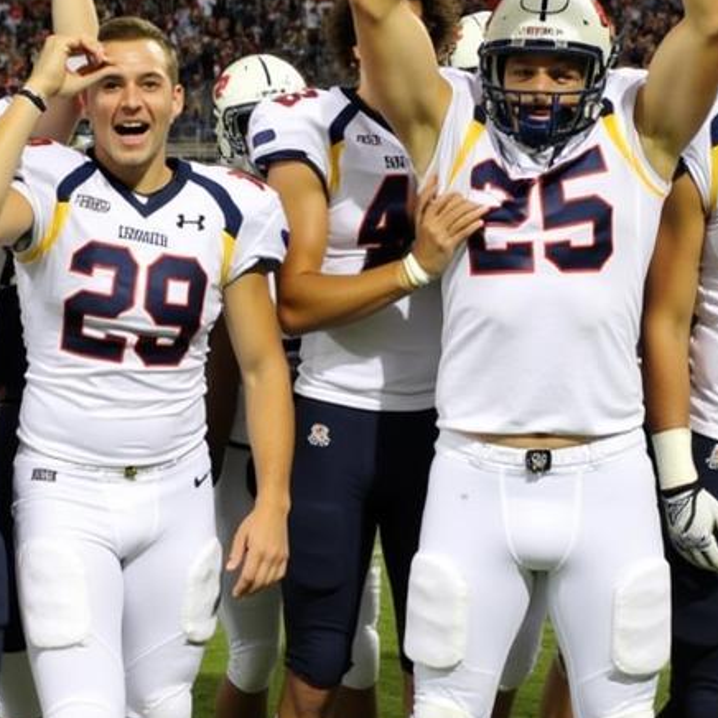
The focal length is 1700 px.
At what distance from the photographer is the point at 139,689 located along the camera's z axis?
372 centimetres

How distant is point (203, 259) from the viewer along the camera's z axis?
12.4 ft

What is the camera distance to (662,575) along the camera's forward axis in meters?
3.45

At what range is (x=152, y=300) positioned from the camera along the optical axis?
12.1 feet

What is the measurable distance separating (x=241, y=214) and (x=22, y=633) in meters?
1.16

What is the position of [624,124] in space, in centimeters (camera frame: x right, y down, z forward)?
(56, -49, 360)

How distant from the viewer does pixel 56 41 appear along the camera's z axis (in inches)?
147

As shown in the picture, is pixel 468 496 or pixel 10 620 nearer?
pixel 468 496

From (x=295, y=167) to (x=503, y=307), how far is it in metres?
0.82

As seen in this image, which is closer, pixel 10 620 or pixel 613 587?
pixel 613 587

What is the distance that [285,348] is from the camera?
4.79 m

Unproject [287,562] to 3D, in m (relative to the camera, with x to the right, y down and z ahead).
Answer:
(-0.17, 0.47, 3.98)

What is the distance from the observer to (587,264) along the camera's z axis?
11.4 feet

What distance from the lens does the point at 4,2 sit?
126 feet

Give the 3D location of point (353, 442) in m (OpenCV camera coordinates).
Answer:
(-0.01, 0.20, 4.03)

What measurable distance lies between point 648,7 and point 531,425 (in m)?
27.5

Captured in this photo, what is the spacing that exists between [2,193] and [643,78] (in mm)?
1375

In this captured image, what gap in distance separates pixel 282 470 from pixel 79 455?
0.46 metres

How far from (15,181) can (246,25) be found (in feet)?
104

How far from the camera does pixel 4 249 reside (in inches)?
155
